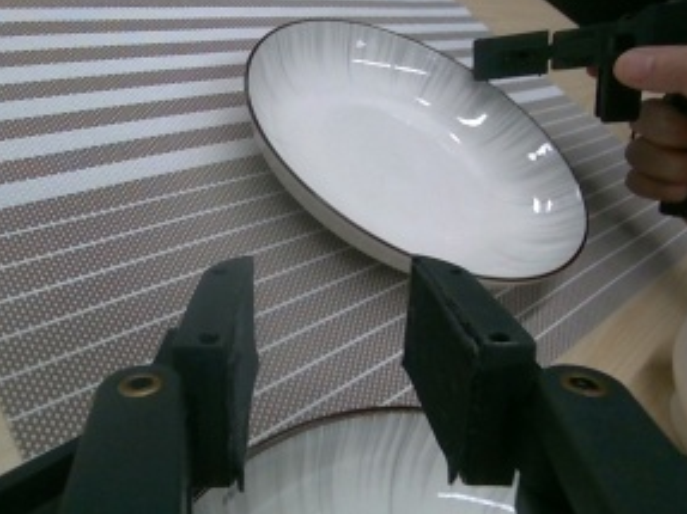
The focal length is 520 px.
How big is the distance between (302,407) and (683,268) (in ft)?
0.93

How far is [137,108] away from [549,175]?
21.7cm

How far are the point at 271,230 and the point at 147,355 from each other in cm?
7.9

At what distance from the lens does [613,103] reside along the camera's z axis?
29.1 centimetres

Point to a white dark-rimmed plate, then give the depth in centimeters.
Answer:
(410,135), 30.3 centimeters

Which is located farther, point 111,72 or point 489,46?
point 489,46

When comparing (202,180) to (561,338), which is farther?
(561,338)

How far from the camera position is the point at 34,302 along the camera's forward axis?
0.15m

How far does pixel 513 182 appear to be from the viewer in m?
0.30

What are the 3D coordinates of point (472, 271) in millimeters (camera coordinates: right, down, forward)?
(56, 7, 239)

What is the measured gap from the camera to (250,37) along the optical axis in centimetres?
31.1

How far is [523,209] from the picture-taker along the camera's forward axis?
28.9 cm

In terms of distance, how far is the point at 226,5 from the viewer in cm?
32.3

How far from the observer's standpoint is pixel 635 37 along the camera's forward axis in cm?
26.2

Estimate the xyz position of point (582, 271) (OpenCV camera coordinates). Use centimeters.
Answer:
(12.8, 0.8, 29.7)

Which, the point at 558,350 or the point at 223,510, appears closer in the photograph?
the point at 223,510

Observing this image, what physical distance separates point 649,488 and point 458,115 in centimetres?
29.4

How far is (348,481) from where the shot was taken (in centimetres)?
13.7
